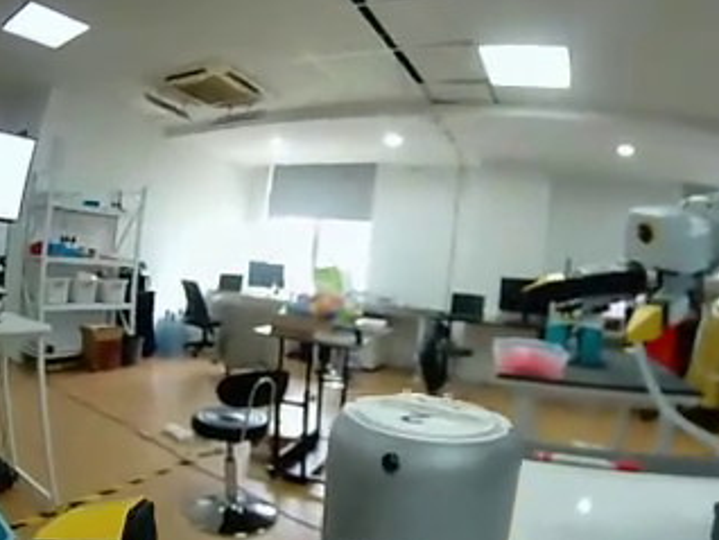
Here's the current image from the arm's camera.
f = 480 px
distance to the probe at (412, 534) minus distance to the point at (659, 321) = -26 cm
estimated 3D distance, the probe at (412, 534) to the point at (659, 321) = 36 cm
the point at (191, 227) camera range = 554 cm
